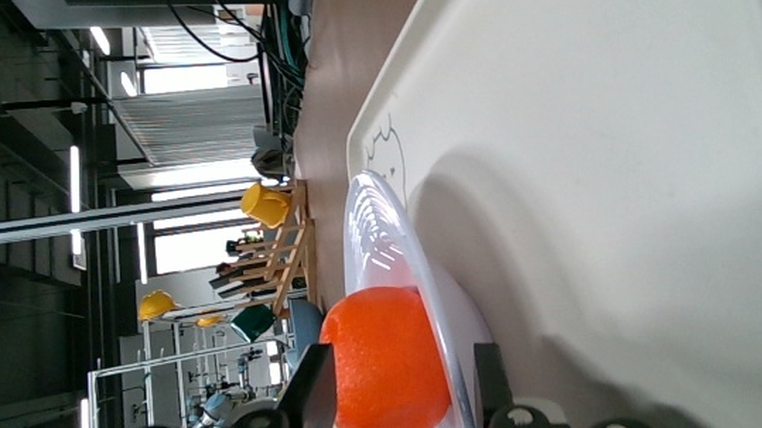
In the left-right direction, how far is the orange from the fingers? 0.009 m to the left
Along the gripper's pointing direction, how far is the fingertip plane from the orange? 0.059 m
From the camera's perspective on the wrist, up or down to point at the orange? down
